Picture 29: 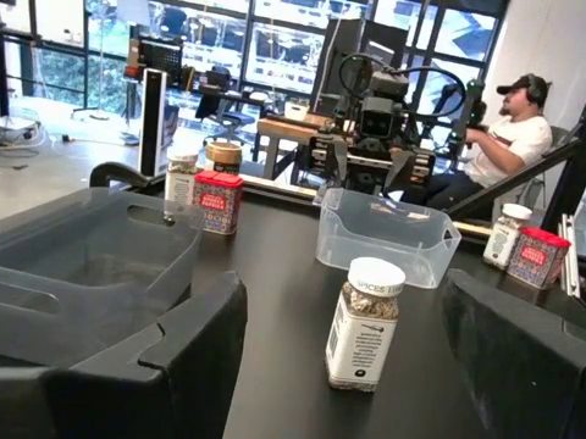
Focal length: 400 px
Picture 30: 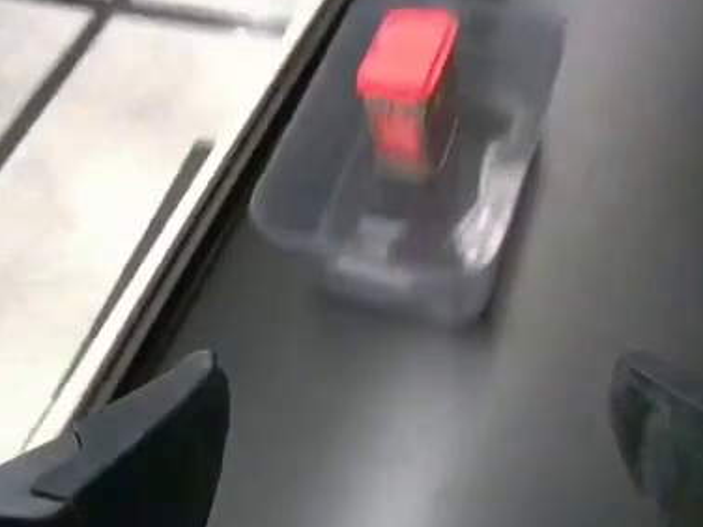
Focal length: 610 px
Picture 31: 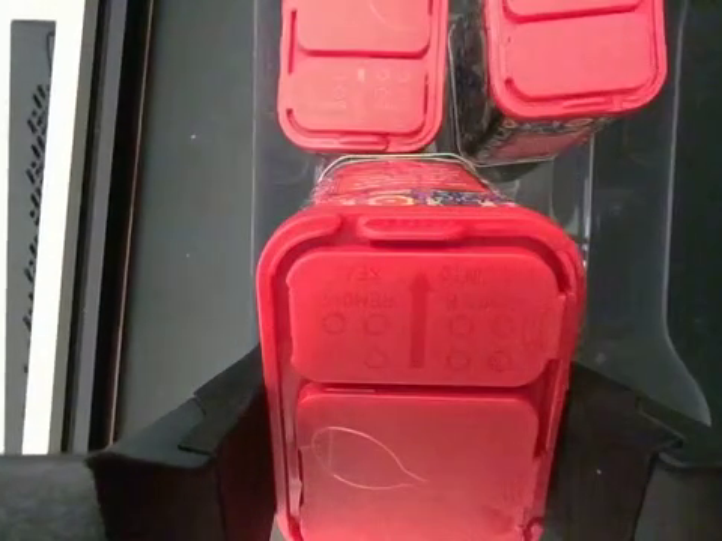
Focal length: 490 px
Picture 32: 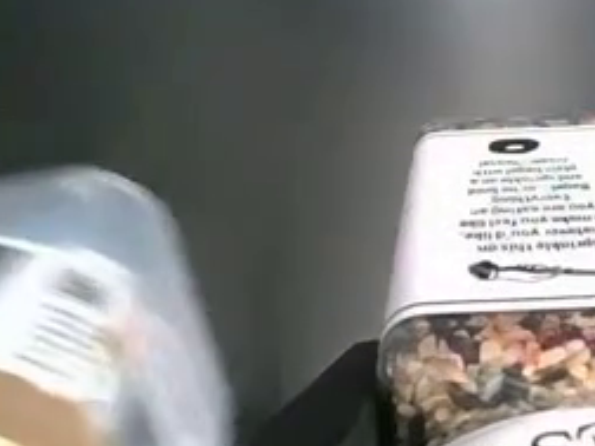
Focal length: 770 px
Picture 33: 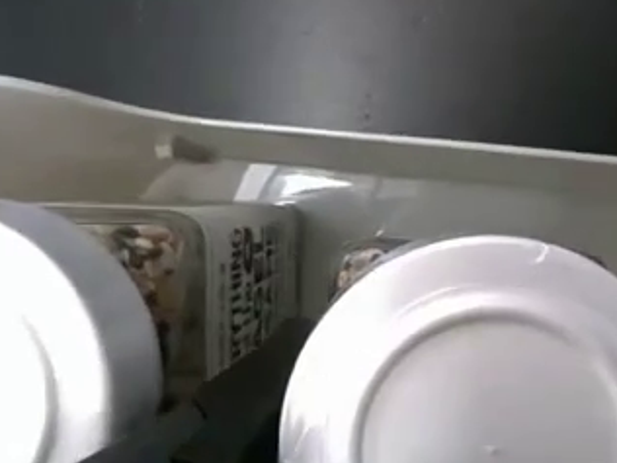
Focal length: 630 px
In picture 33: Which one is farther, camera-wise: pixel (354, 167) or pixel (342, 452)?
pixel (354, 167)
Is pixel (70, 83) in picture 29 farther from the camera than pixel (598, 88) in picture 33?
yes
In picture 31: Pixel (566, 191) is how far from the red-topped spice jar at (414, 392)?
18.4 cm
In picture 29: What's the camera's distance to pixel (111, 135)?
365.8 cm
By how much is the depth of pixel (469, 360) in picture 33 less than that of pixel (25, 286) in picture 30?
149.1 cm
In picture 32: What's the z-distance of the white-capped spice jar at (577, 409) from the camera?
6.9 cm
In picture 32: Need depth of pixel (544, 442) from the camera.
6.6 cm
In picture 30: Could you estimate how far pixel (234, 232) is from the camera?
44.0 cm
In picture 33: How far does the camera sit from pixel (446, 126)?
17.7 cm
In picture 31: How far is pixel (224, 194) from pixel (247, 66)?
6.1 cm
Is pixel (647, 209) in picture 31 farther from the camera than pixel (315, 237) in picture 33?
yes
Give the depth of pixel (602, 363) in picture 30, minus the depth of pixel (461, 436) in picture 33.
28.0 cm
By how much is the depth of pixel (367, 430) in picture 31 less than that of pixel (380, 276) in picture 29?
22.9 cm
